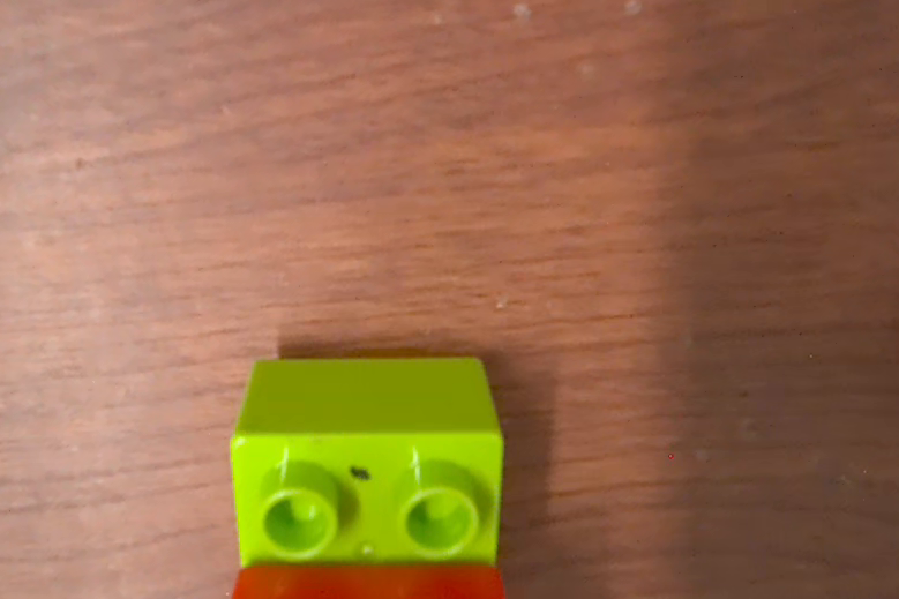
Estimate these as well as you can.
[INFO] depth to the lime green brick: 90 millimeters
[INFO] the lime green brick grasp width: 31 millimeters
